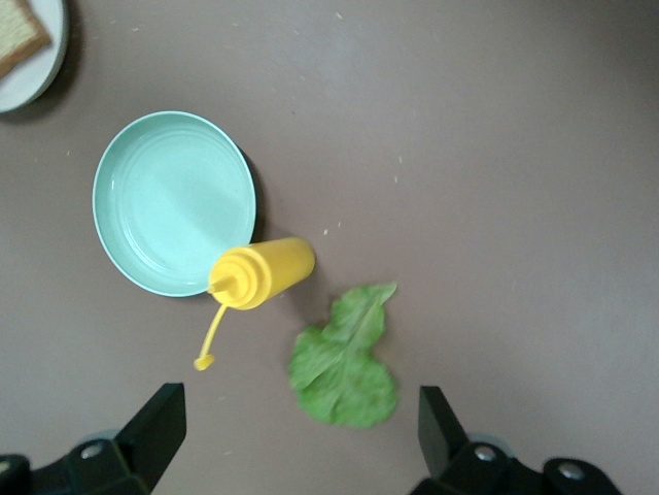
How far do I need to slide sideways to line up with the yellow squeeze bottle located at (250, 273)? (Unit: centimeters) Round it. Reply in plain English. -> The left/right gap between the gripper fingers and the yellow squeeze bottle located at (250, 273) measures 5 centimeters to the left.
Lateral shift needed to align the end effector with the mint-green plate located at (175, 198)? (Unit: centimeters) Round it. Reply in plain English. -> Lining my fingers up with the mint-green plate located at (175, 198) takes a sideways move of 16 centimeters to the left.
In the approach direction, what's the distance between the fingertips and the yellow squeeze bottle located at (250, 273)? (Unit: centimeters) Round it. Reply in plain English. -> The forward distance from the fingertips along the gripper's pointing direction to the yellow squeeze bottle located at (250, 273) is 12 centimeters.
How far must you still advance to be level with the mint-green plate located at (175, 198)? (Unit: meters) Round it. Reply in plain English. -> The fingertips would draw even with the mint-green plate located at (175, 198) after a forward move of 0.30 meters.
